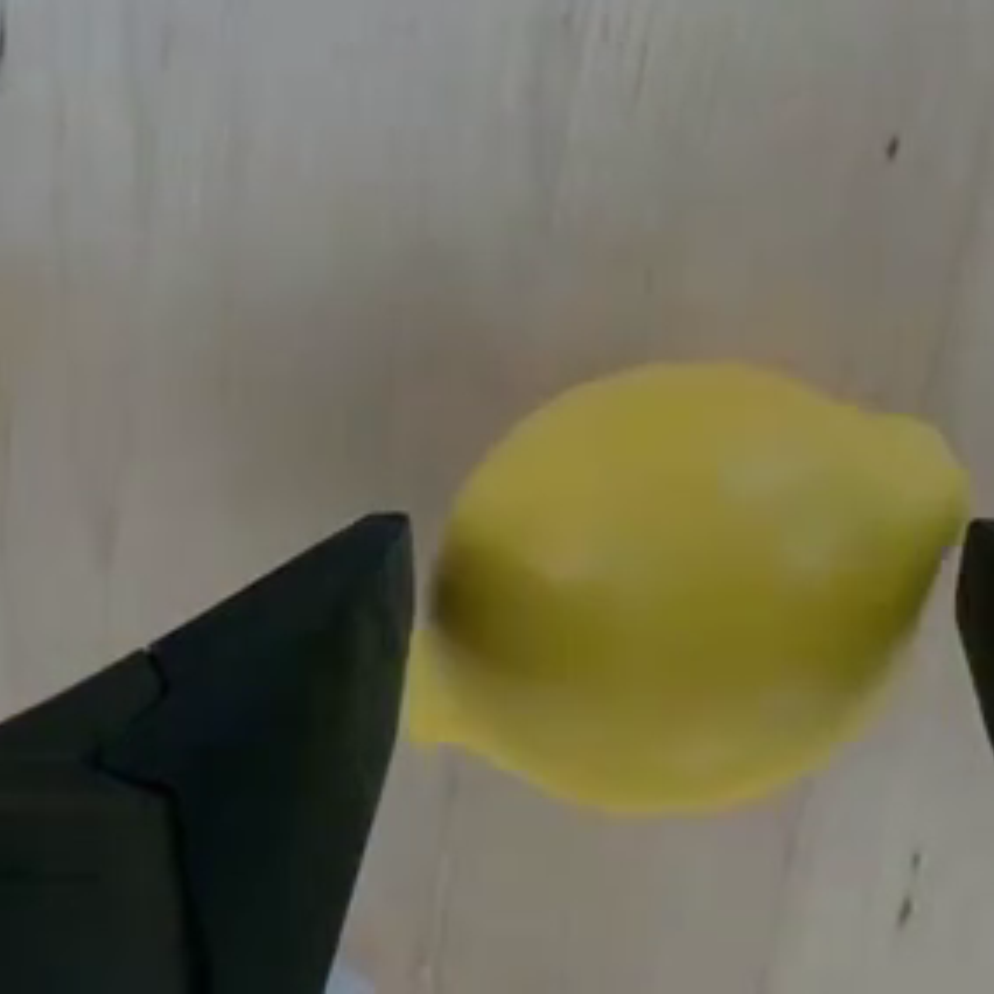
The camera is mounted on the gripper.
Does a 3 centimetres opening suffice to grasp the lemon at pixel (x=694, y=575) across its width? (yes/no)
No
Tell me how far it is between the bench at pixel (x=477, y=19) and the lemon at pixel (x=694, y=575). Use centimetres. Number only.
6.3
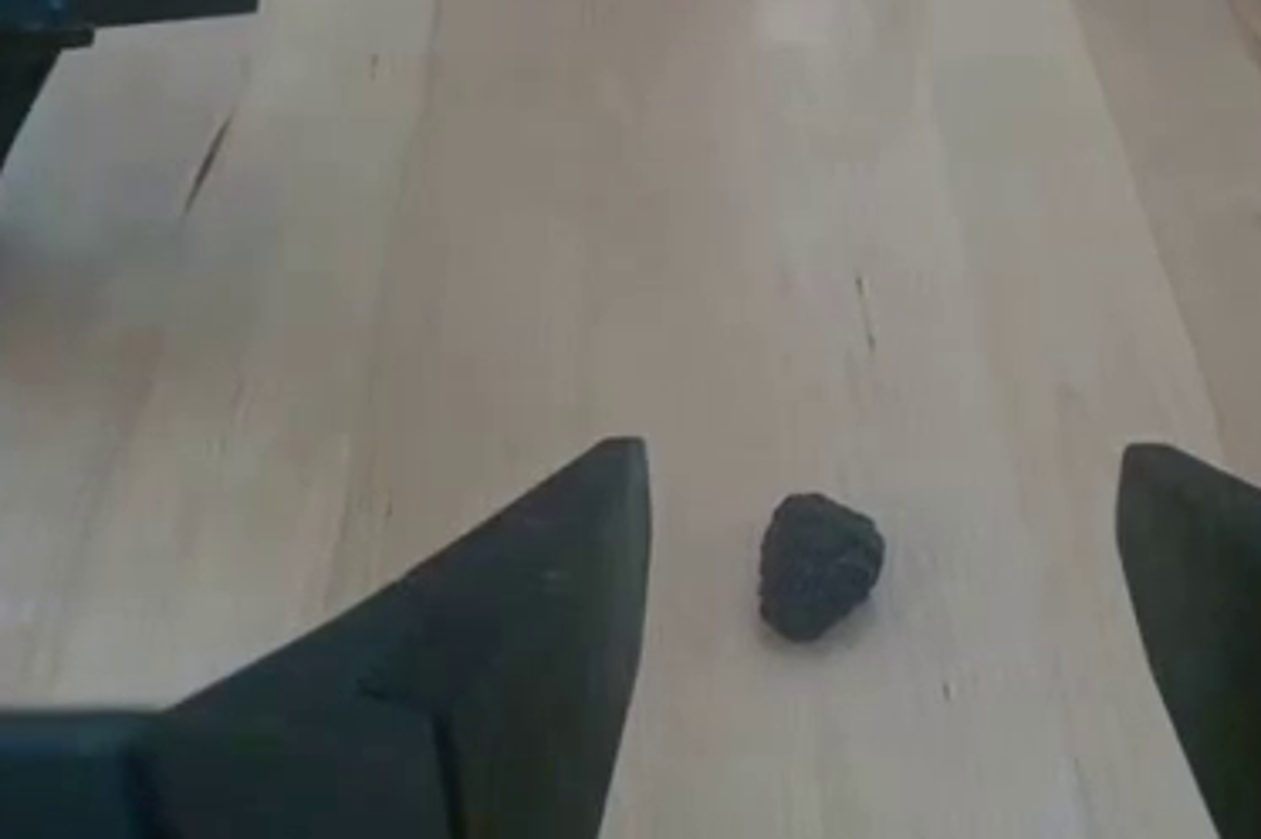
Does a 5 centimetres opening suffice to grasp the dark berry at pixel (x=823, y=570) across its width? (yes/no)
Yes
